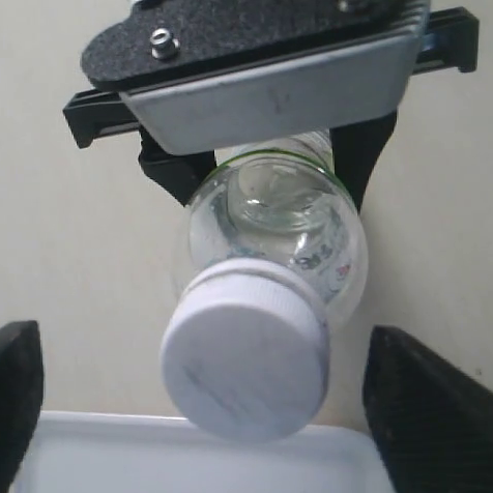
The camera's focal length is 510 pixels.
The TCP must translate sideways to align with the white tray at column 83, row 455, by 0.092 m to the left.
Only counting the approach direction, the white tray is forward of the fingertip plane by 0.197 m.
The white bottle cap lies roughly 0.018 m from the fingertips.
